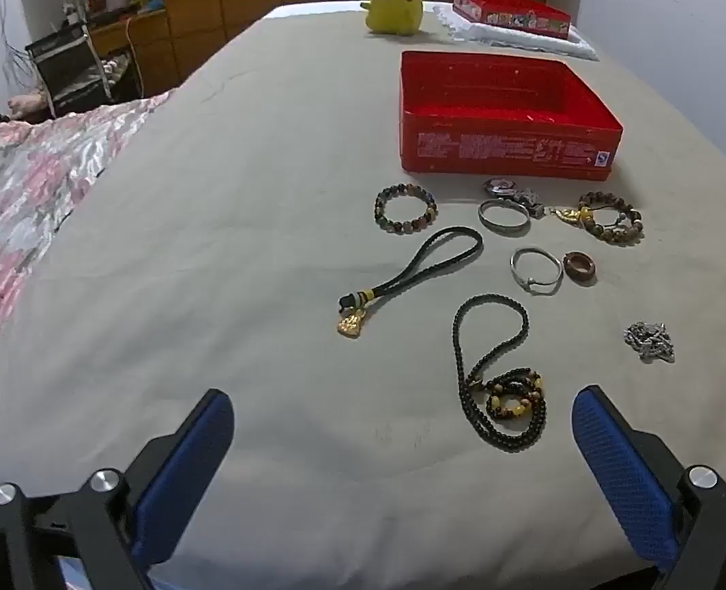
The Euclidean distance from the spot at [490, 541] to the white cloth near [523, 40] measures 93.5 centimeters.
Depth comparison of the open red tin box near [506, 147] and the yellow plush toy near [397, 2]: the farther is the yellow plush toy.
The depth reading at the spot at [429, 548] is 20.3 centimeters.
